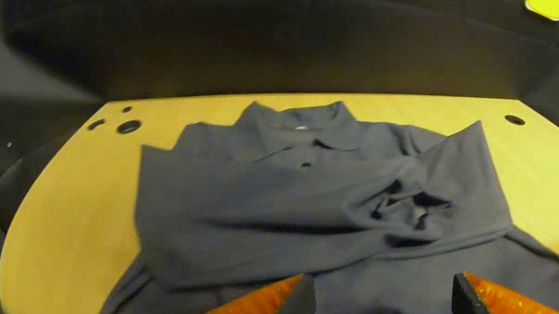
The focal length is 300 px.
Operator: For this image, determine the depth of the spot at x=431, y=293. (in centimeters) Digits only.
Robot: 21.4
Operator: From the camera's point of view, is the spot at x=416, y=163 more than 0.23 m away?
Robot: yes
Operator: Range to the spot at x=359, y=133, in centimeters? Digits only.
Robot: 47.9
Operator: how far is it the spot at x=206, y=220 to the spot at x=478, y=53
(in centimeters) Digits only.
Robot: 63.2
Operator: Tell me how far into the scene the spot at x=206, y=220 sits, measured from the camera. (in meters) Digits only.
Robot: 0.305
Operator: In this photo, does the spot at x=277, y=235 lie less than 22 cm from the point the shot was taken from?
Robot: no
